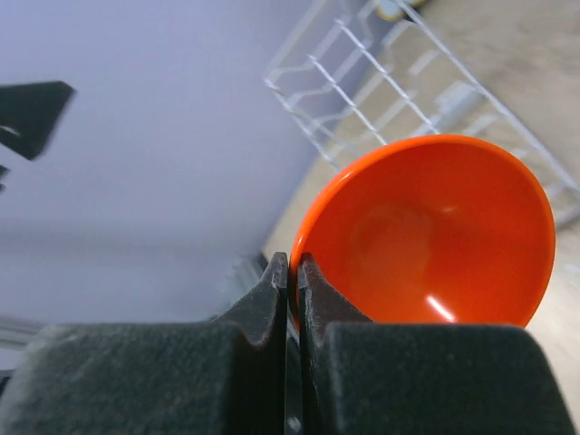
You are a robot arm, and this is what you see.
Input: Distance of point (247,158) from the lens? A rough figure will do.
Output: 0.67 m
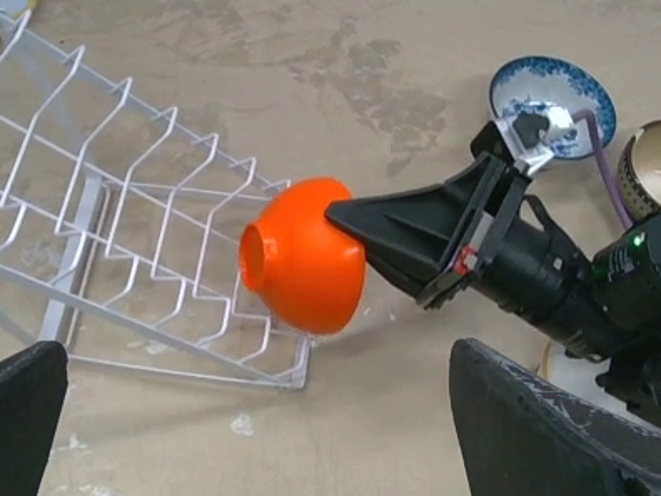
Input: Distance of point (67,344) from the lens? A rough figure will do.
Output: 0.49 m
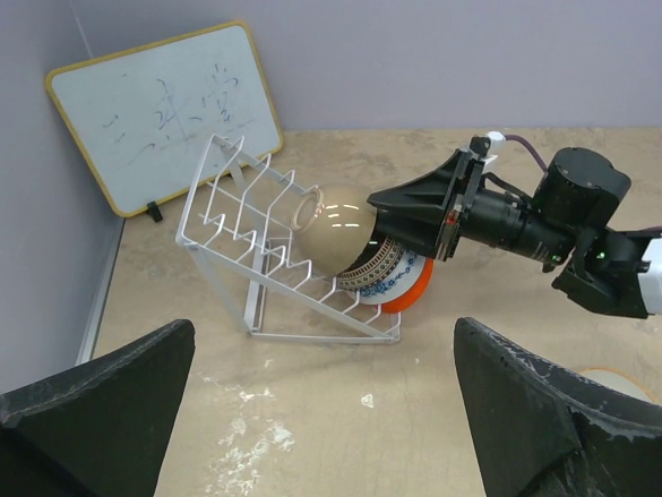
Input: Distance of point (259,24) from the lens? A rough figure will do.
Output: 0.69 m
